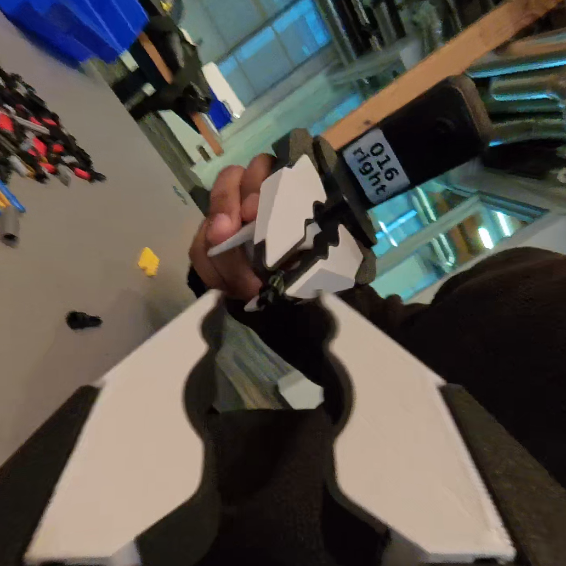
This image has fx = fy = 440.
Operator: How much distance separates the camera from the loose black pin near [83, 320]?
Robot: 21.0 cm
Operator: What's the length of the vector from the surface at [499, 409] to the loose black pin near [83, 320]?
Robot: 22.4 cm
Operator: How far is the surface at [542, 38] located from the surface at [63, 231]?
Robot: 317.0 cm
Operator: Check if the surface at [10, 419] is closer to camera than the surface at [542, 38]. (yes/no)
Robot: Yes
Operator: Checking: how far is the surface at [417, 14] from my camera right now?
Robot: 397.7 cm
